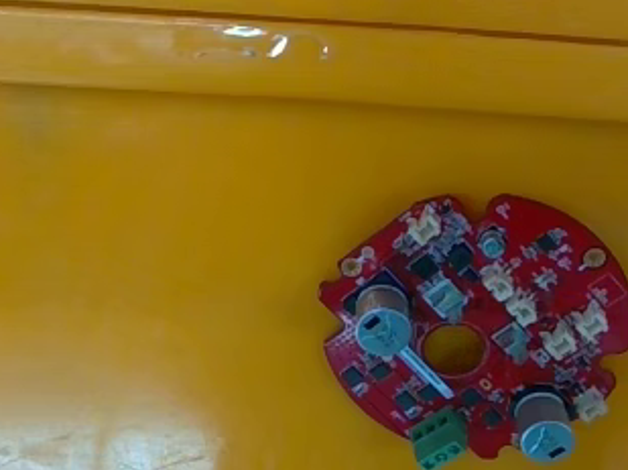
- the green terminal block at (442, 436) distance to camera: 25.2 centimeters
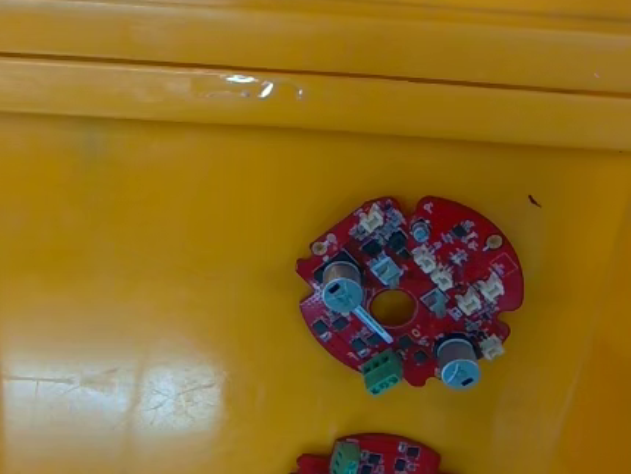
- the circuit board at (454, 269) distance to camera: 23.4 centimeters
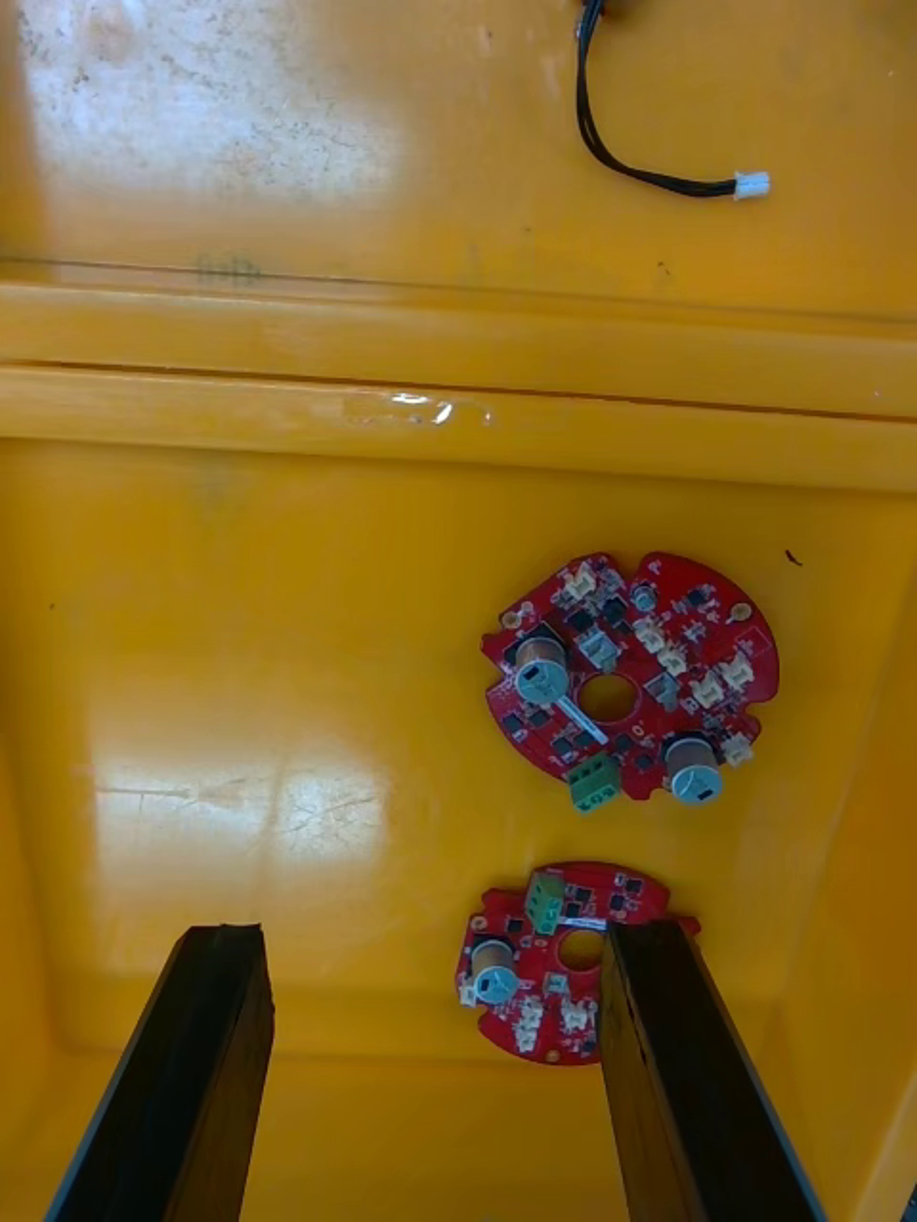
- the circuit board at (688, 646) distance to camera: 23.2 centimeters
